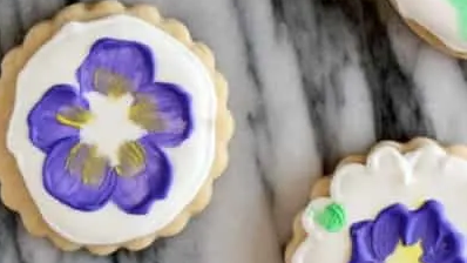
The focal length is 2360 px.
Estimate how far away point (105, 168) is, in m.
0.61
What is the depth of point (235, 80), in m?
0.62
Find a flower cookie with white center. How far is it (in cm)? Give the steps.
Pixel: (107, 127)
Edges: (49, 237), (164, 19)
Span in the image = sqrt((164 - 49)**2 + (237 - 19)**2) = 246 px
True span ~ 6.4 cm
Distance = focal length * true span / span in the image = 2360 * 6.4 / 246 = 61.4 cm
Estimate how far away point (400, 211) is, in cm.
60.7
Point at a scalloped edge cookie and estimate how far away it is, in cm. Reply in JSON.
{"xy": [5, 110], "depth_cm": 61.8}
